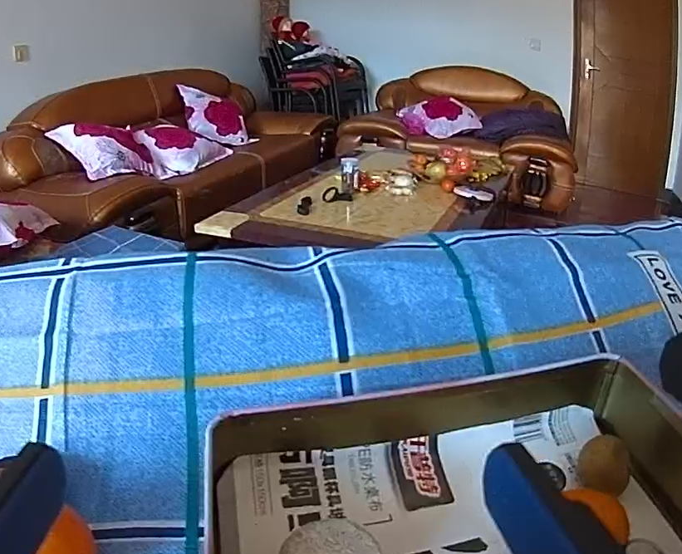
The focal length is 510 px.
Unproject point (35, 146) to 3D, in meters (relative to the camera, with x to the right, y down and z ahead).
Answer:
(-1.344, -0.608, 1.926)

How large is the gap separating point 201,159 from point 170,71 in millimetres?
973

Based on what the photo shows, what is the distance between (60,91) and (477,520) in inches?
107.59

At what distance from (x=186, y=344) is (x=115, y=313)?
0.045 meters

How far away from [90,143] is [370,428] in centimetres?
213.9

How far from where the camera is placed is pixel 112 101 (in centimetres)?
241.0

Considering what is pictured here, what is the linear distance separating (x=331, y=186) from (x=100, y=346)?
156.5 centimetres

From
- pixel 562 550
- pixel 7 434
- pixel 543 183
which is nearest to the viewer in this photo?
pixel 562 550

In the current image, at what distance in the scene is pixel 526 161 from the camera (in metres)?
2.880

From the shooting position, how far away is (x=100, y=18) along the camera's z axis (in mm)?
2472

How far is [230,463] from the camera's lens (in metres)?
0.201

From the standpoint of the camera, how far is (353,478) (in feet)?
0.687

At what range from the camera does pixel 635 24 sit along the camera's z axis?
3.168 metres

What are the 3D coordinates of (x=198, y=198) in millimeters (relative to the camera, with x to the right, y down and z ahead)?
(-606, -341, 2115)

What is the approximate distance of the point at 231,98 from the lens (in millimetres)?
3227

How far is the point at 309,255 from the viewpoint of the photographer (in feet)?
1.022

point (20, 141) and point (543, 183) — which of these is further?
point (543, 183)

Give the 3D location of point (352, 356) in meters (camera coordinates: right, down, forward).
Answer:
(0.006, 0.040, 0.256)

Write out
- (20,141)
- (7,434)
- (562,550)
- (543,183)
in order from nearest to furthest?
(562,550) → (7,434) → (20,141) → (543,183)

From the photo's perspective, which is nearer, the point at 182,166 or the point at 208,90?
the point at 182,166

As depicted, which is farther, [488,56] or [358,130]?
[488,56]

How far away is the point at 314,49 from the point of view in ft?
11.949

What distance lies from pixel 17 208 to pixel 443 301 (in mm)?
1430
